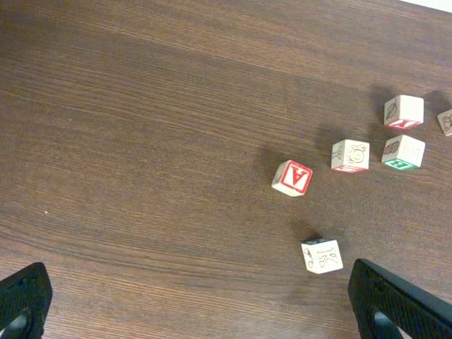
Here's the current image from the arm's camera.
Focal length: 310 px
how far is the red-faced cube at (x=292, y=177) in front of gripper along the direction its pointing Something like 22.7 centimeters.
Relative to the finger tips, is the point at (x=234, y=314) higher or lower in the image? In the image, the point at (x=234, y=314) appears lower than the finger tips.
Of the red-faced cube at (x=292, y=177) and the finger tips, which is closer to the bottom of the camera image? The finger tips are nearer the bottom of the camera image than the red-faced cube at (x=292, y=177).
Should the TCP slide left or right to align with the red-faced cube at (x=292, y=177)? Right, that's it.
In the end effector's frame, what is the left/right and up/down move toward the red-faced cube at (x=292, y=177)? Move the gripper 9.9 centimeters right and 8.2 centimeters down.
